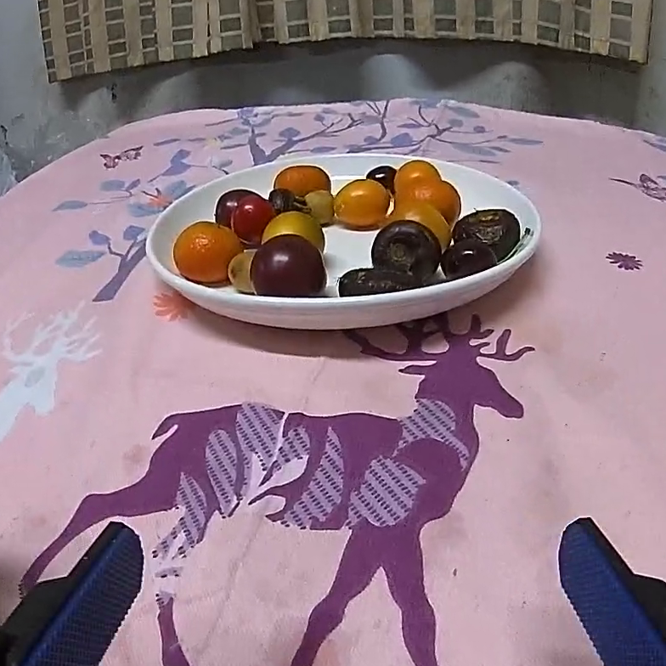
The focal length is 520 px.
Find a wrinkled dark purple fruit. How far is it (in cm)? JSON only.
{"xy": [403, 246], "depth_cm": 28.2}
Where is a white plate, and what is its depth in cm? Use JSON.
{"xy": [347, 246], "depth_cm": 34.6}
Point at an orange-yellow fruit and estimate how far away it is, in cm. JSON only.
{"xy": [205, 246], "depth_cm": 29.3}
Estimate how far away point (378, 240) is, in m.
0.286
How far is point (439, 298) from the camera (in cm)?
24.4
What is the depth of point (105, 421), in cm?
23.4
